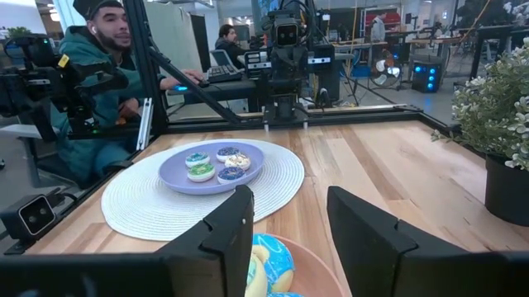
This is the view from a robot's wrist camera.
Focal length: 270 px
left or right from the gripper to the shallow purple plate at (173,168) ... left
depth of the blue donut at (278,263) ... 25.5 cm
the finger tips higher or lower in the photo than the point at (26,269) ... higher
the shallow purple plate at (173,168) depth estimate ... 51.1 cm
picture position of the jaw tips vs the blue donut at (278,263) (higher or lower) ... higher
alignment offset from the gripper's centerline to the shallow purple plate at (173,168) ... 18.5 cm left / 15.7 cm down
